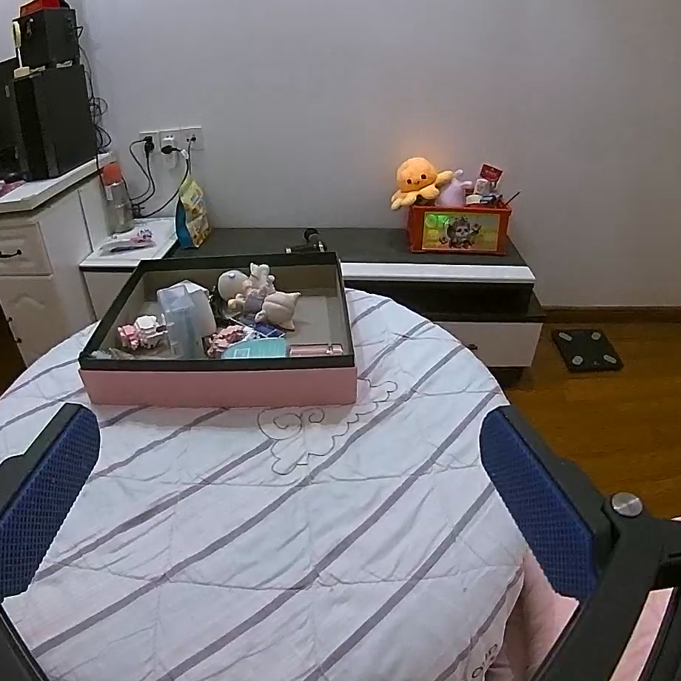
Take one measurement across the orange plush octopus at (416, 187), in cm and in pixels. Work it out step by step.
Actual size ≈ 14.3 cm
Edges: (396, 178), (437, 197)
Size in the image = sqrt((437 - 396)^2 + (197 - 178)^2) = 45 px
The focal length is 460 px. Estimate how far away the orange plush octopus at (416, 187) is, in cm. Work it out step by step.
Distance from the camera = focal length * actual size / size in the image = 460 * 14.3 / 45 = 146.2 cm
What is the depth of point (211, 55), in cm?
144.4
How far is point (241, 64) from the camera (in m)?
1.45
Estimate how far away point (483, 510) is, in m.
0.31
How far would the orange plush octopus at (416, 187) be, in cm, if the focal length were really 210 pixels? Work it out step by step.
Distance from the camera = focal length * actual size / size in the image = 210 * 14.3 / 45 = 66.7 cm
